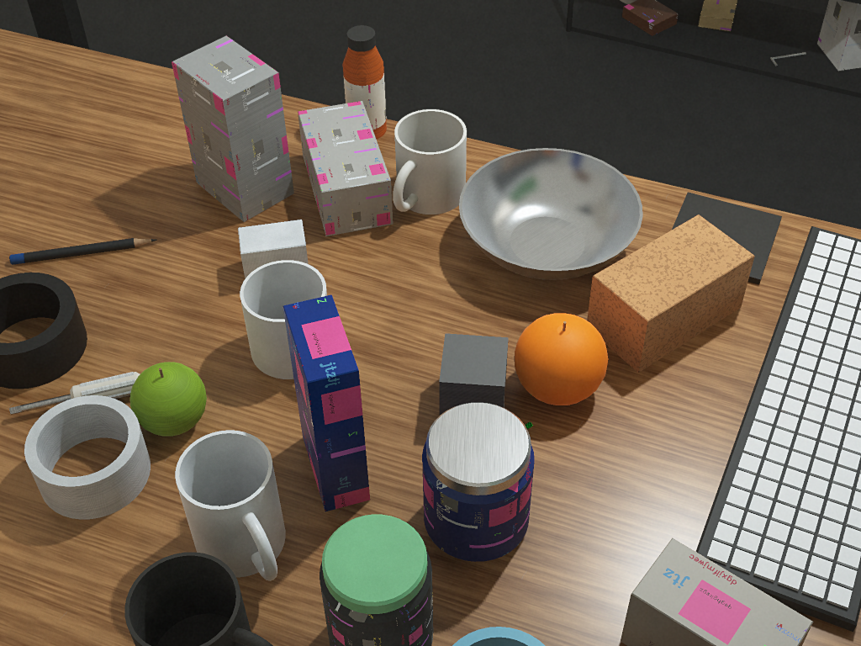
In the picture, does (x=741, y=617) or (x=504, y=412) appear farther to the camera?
(x=504, y=412)

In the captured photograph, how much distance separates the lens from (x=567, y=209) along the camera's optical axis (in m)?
1.23

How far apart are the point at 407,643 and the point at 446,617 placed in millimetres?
80

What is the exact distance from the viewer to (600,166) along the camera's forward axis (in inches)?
47.56

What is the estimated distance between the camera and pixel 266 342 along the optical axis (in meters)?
1.05

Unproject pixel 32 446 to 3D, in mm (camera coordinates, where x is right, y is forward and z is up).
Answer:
(-332, 974, -103)

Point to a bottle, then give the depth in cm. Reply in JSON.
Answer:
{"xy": [366, 76], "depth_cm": 125.3}

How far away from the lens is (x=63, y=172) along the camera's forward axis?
4.224ft

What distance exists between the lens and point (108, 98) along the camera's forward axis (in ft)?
4.52

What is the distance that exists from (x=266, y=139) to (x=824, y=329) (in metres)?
0.58

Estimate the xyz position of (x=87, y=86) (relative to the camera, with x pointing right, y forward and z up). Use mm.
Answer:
(-409, 1394, 282)

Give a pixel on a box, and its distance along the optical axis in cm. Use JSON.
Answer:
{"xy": [668, 292], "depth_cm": 105.3}

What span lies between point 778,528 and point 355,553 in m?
0.36

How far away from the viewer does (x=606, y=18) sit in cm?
254.8

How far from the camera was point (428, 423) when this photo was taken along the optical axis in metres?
1.05

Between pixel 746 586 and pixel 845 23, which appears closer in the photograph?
pixel 746 586

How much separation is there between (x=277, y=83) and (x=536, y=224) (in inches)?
11.80

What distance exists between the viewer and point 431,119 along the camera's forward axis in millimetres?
1229

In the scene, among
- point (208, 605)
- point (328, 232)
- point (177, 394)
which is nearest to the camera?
point (208, 605)
